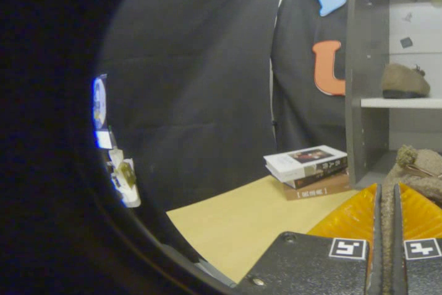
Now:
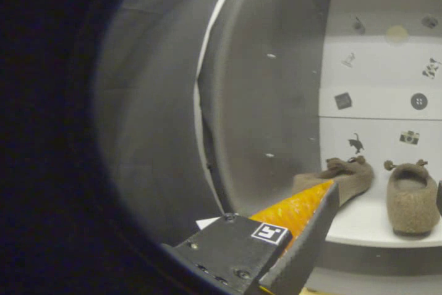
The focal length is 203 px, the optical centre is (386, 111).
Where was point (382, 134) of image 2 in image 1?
[435, 64]
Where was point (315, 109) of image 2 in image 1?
[387, 49]
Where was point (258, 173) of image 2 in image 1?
[362, 62]
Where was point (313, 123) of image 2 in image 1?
[387, 56]
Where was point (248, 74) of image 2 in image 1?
[361, 9]
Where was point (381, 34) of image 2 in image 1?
[428, 1]
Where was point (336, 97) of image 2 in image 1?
[401, 40]
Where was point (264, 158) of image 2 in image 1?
[365, 56]
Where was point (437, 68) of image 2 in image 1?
out of view
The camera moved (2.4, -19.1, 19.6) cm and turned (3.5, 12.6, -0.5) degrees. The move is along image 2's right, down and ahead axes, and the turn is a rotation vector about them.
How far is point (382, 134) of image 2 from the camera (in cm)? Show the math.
In image 1: (435, 64)
Lens distortion: too large to triangulate
Depth ~ 44.2 cm
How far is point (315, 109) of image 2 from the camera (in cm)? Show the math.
In image 1: (387, 49)
Lens distortion: too large to triangulate
Depth ~ 42.7 cm
